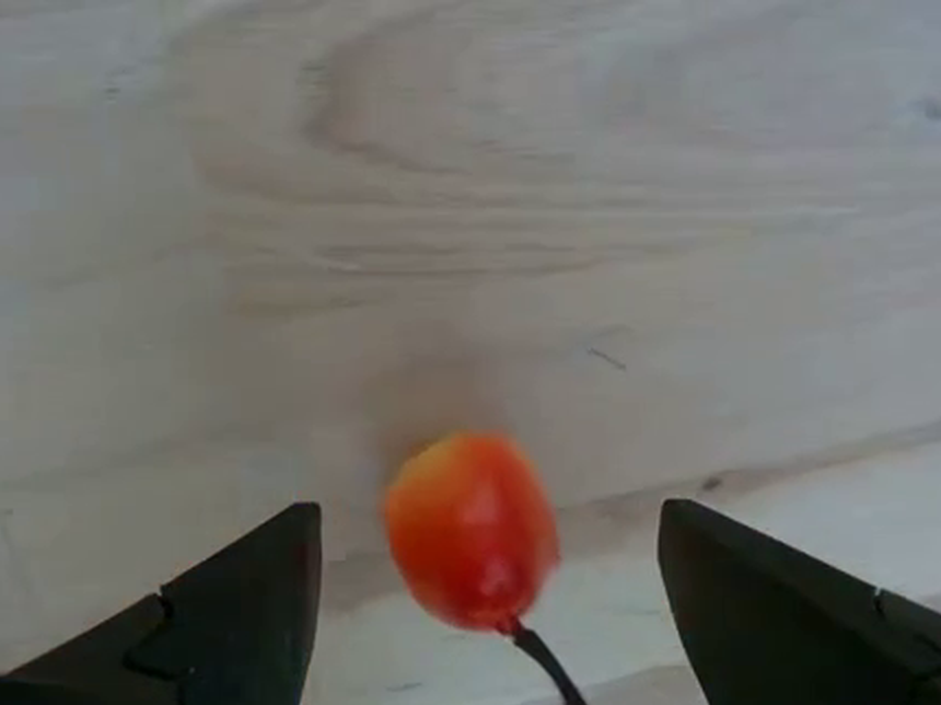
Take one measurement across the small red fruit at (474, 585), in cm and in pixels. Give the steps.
Real size ≈ 2.1 cm
Opposite edges: (415, 596), (550, 571)
Apparent size = √((550 - 415)² + (596 - 571)²) = 137 px
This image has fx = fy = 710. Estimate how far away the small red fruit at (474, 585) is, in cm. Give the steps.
Distance from the camera = focal length · real size / apparent size = 710 · 2.1 / 137 = 10.9 cm
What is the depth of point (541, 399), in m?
0.128
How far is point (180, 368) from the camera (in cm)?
11.4
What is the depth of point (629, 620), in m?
0.153
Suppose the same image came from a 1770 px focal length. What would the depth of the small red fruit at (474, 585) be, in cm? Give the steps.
Distance from the camera = focal length · real size / apparent size = 1770 · 2.1 / 137 = 27.1 cm
